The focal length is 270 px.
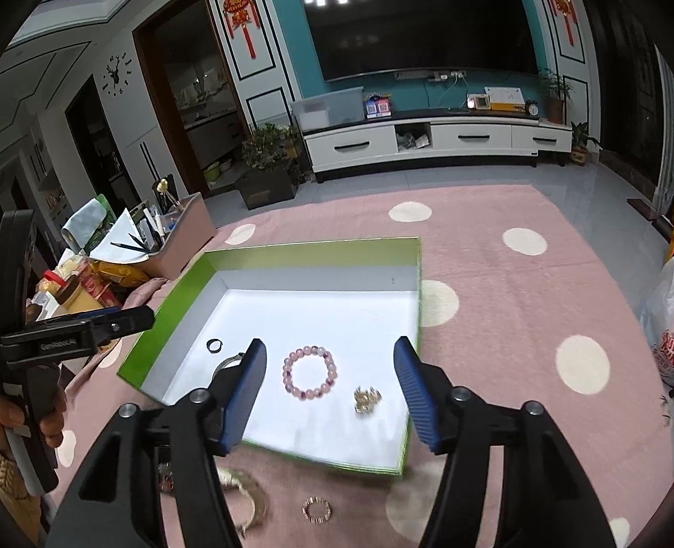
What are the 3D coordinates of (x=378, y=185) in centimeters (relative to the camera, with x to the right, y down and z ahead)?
(26.5, -56.3, 161.7)

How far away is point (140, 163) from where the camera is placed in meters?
2.120

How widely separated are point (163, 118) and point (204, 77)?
1.790m

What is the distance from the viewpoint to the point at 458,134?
1.450 m

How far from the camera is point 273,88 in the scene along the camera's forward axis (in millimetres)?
1628

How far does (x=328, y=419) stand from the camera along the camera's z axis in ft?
0.665

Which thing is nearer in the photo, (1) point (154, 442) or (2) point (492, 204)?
(1) point (154, 442)

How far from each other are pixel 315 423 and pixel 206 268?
245mm

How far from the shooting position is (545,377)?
17.2 cm

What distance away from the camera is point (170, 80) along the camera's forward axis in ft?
8.389

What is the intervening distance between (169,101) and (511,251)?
2.968m

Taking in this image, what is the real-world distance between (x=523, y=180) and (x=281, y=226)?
1637 millimetres

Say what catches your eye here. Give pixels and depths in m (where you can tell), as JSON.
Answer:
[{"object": "small gold beaded ring", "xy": [316, 510]}, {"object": "gold charm", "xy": [367, 398], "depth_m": 0.197}, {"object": "pink bead bracelet", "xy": [311, 371]}]

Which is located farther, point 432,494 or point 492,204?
point 492,204

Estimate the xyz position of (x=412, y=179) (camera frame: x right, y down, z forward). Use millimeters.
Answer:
(484, -604, 1589)

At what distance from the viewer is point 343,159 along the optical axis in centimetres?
169.0

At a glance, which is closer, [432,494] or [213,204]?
[432,494]

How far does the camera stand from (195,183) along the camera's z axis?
2.404m
